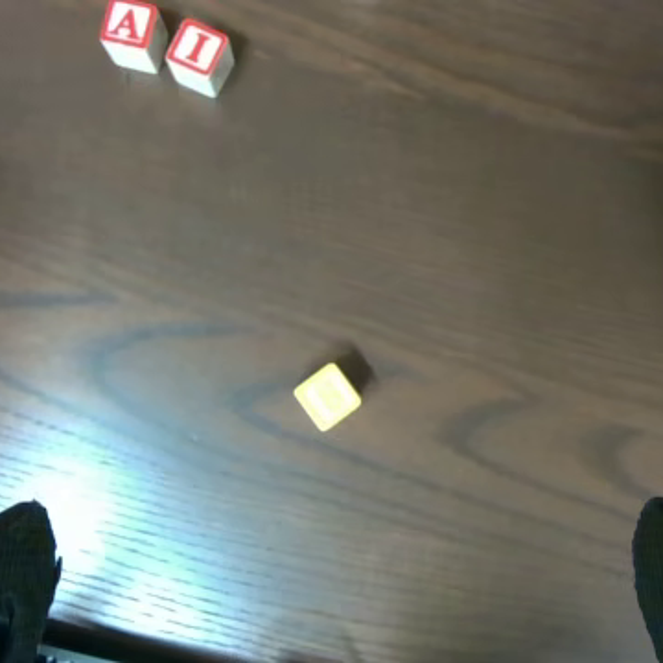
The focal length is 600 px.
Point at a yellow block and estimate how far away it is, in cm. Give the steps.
Position in the image: (326, 395)
Edge pixels: (312, 375), (344, 418)
Apparent size = √((344 − 312)² + (418 − 375)²) = 54 px
True size ≈ 3.2 cm
Depth = focal length × true size ÷ apparent size = 600 × 3.2 ÷ 54 = 35.6 cm
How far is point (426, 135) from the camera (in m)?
0.40
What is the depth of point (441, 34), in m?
0.40
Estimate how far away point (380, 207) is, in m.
0.39
